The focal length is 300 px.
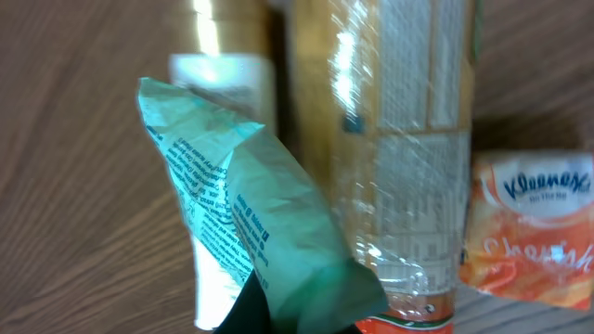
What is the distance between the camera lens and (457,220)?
13.8 cm

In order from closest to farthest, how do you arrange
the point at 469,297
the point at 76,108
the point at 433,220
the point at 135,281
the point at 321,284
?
the point at 321,284 → the point at 433,220 → the point at 469,297 → the point at 76,108 → the point at 135,281

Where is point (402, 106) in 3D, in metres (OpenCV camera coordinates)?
(0.044, -0.024, 0.122)

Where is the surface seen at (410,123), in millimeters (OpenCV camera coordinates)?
(48, -17, 124)

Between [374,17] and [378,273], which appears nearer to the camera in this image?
[374,17]

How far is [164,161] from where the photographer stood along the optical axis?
0.704 ft

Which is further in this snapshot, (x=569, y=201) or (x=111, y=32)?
(x=111, y=32)

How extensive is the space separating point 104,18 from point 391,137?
0.20m

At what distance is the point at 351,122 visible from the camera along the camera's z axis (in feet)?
0.43

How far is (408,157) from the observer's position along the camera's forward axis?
0.426ft

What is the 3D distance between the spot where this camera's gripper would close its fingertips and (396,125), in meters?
0.07

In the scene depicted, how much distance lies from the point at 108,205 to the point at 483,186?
0.860ft

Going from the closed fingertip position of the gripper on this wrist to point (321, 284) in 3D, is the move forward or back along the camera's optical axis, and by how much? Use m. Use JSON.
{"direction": "back", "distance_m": 0.031}

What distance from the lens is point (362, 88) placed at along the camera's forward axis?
12.6cm

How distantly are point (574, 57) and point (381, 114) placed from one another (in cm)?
9.1

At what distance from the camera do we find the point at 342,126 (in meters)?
0.13

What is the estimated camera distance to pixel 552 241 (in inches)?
4.96

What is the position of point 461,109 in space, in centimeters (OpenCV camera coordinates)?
(6.8, -2.3, 12.2)

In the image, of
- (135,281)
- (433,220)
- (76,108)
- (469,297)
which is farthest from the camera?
(135,281)

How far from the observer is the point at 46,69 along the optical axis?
0.722 feet

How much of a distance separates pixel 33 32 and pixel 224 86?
7.21 inches

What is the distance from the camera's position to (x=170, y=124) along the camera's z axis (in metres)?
0.12

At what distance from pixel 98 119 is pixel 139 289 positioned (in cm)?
15.1

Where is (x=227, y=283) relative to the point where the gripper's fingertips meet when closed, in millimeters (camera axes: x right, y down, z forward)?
(-42, 40, 95)

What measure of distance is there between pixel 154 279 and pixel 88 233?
0.07 meters

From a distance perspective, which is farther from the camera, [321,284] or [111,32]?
[111,32]

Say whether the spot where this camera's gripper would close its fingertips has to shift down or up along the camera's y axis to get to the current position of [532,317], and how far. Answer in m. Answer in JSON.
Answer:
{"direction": "down", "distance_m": 0.052}
